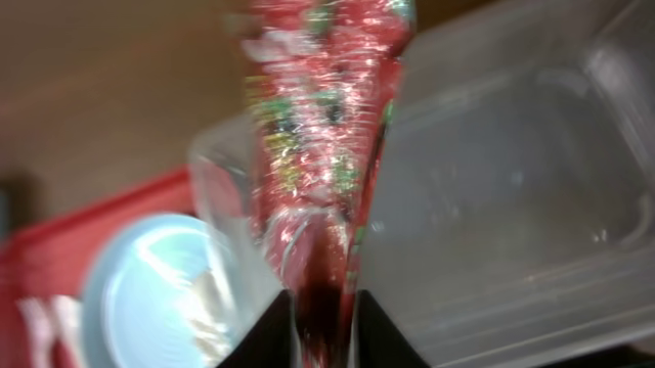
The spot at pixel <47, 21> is 2.7 inches above the table.
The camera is 11.5 inches above the table.
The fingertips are 7.7 inches off the table.
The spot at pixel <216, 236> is 3.9 inches above the table.
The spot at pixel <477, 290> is 0.0 inches above the table.
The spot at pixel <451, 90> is 0.7 inches above the table.
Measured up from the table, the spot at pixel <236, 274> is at 3.6 inches.
